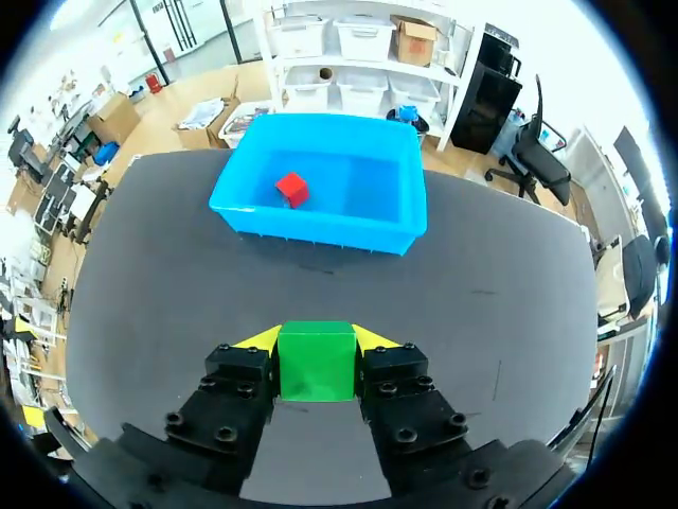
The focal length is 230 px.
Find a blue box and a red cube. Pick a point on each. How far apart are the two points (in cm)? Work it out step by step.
Blue box: pixel (394, 227), depth ~ 19.2 cm
Red cube: pixel (291, 190), depth ~ 26.0 cm
Gap across the image ~ 11.4 cm
Depth gap = 26.0 - 19.2 = 6.8 cm
Straight-line distance = sqrt(gap across the image**2 + depth gap**2) = sqrt(11.4**2 + 6.8**2) = 13.3 cm
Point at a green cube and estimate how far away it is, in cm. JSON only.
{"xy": [316, 362], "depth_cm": 8.6}
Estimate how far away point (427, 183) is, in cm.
29.2
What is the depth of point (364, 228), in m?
0.201
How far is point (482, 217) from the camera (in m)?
0.268
